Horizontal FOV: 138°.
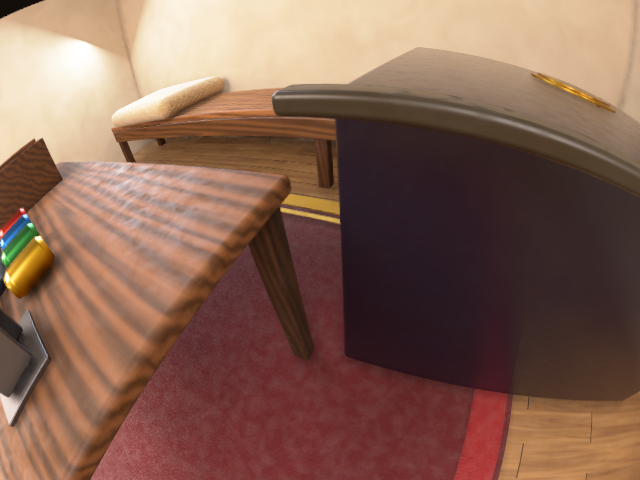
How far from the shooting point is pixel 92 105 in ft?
6.530

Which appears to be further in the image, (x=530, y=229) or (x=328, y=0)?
(x=328, y=0)

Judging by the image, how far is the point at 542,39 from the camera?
914 mm

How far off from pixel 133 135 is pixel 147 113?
2.036 ft

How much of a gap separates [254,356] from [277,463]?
1.318 ft

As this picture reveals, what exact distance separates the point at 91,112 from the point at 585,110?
12.569 ft

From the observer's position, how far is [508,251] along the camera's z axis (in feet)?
1.119

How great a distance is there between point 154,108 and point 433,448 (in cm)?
250.0

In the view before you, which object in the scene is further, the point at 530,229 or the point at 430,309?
the point at 430,309

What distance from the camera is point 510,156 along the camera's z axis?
0.834 feet

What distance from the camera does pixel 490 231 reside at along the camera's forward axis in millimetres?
335

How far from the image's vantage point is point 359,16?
135.5 cm

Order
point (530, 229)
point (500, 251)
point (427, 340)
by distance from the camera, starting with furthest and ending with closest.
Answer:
point (427, 340)
point (500, 251)
point (530, 229)

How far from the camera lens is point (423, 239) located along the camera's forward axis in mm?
399

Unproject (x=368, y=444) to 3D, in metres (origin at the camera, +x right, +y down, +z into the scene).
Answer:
(0.149, 0.630, 0.642)

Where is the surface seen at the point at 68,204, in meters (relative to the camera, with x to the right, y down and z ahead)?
(-0.705, -0.100, 0.505)

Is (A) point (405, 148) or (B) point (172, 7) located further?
(B) point (172, 7)

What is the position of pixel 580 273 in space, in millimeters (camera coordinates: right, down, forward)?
(438, 56, 292)

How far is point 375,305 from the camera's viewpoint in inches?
22.71

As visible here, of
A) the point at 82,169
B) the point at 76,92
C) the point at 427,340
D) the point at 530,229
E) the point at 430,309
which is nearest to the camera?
the point at 530,229

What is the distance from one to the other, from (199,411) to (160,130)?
2.100 meters

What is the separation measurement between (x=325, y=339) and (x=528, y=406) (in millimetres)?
832

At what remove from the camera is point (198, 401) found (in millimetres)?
764
